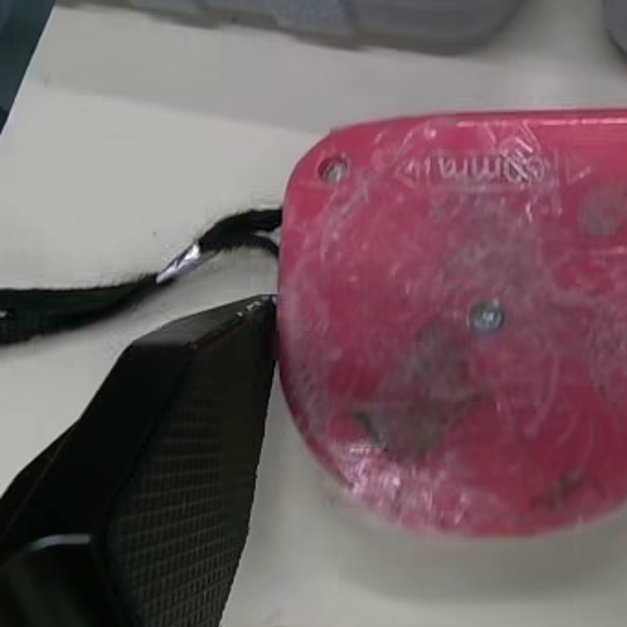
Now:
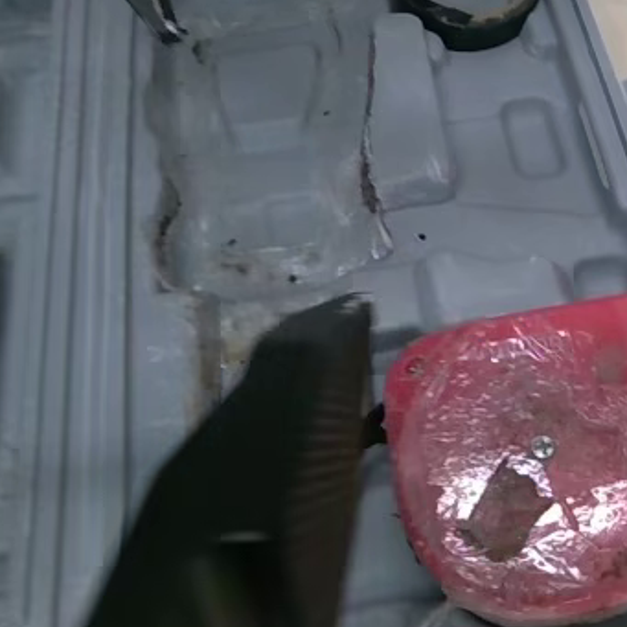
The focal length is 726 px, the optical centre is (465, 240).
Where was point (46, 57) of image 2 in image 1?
out of view
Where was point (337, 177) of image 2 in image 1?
out of view
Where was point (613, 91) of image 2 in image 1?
out of view
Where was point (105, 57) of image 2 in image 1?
out of view
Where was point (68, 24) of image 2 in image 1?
out of view
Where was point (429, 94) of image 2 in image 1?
out of view
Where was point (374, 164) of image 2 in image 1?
out of view
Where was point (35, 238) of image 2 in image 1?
out of view
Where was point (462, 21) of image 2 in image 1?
out of view
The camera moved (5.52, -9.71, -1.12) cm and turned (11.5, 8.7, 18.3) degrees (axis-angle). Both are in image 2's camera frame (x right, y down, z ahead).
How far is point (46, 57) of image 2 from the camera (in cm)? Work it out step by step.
Same point in image 1: out of view, so can't triangulate
Depth ≈ 19.0 cm
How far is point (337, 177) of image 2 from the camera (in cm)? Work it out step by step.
Same point in image 1: out of view, so can't triangulate
Depth ≈ 17.9 cm
